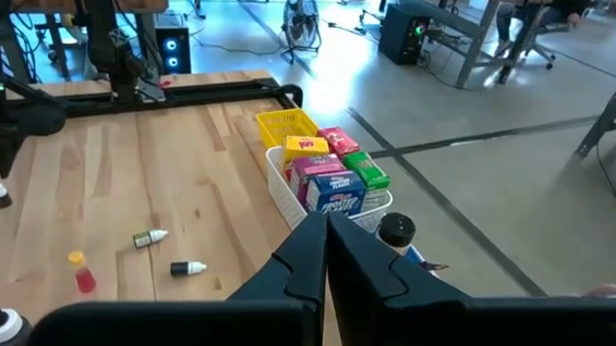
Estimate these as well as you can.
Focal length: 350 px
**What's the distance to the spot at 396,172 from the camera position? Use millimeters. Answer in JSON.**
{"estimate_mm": 2161}

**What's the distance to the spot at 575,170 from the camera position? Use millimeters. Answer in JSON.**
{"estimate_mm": 2433}

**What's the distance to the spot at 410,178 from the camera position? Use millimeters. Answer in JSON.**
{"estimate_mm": 2130}

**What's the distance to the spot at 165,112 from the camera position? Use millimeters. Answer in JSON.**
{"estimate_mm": 820}

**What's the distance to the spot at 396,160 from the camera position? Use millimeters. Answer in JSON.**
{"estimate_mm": 2264}

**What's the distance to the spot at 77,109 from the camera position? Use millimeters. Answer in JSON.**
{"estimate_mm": 753}

